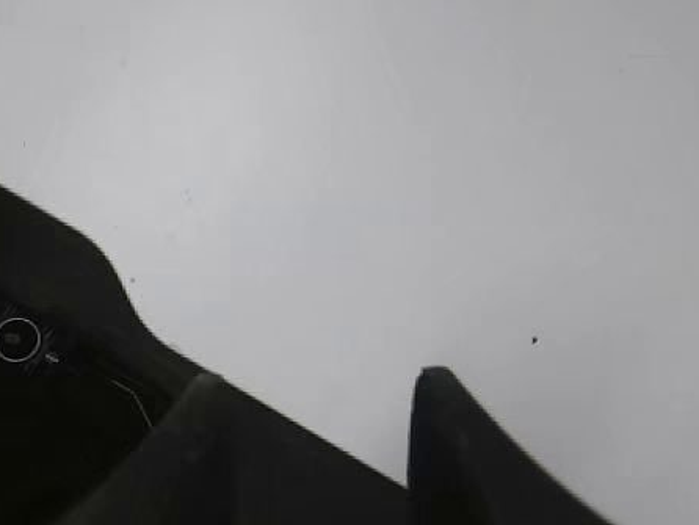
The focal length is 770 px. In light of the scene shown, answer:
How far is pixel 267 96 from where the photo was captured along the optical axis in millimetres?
369

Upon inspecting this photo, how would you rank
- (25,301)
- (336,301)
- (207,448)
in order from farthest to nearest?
1. (25,301)
2. (336,301)
3. (207,448)

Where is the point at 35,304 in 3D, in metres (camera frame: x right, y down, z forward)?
(-0.418, 0.056, 1.018)

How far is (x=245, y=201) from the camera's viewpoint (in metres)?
0.361

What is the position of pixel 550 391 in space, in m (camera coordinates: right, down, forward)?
(0.096, 0.061, 0.367)

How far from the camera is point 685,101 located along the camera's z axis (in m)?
0.394

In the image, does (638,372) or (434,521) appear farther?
(638,372)

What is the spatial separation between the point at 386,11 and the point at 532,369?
18.8cm

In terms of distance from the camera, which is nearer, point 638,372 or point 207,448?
point 207,448

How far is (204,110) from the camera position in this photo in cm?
36.4

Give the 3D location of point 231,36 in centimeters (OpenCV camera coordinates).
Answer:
(-5.7, -10.8, 37.0)

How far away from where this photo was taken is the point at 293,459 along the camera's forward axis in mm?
1185

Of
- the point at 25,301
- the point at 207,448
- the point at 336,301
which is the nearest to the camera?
the point at 207,448

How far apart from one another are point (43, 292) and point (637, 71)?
848 millimetres

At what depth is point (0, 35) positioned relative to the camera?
1.173 ft

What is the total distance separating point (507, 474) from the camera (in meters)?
0.088

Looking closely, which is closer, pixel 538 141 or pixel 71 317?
pixel 538 141

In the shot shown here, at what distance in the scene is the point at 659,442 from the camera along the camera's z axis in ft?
1.216

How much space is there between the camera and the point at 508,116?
382 millimetres

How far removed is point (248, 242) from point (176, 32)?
0.349 feet

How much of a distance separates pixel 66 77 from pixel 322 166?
4.94 inches

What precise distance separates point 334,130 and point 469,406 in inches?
10.96

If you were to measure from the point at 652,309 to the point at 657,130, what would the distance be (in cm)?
9.0
